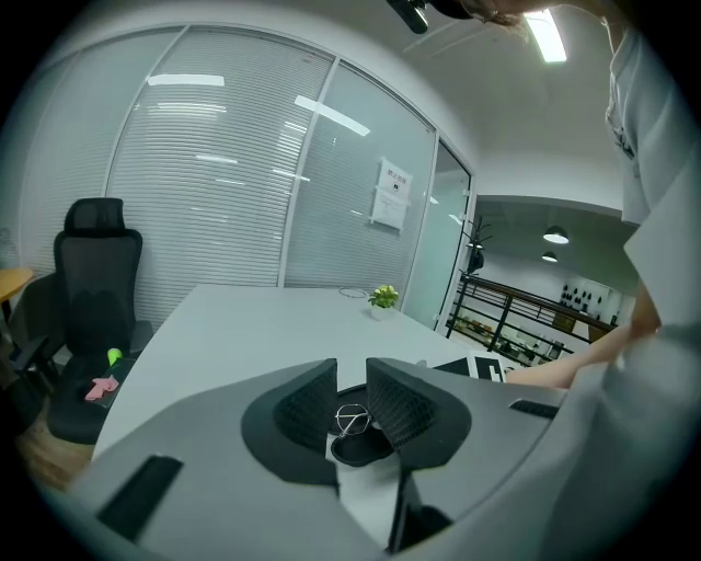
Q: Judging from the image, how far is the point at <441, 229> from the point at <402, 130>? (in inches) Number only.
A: 40.1
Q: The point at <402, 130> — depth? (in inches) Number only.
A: 38.5
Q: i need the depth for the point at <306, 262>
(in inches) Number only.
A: 36.8
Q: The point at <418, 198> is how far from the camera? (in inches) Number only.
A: 48.7
